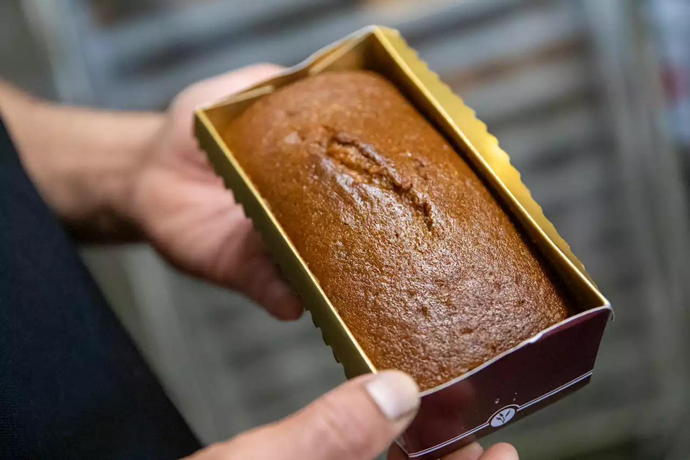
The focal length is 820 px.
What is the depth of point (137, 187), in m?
0.44
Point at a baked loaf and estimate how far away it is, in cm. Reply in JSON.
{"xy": [395, 226], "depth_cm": 31.5}
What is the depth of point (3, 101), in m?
0.46
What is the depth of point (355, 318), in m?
0.31
